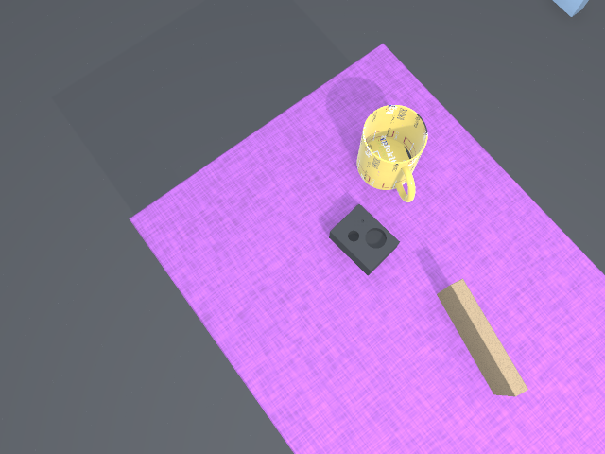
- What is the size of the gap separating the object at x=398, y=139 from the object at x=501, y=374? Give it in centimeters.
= 12.8
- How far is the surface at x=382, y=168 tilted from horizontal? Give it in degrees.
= 90
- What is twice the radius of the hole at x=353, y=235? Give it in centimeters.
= 1.6
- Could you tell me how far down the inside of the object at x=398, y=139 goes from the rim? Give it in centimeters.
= 9.9
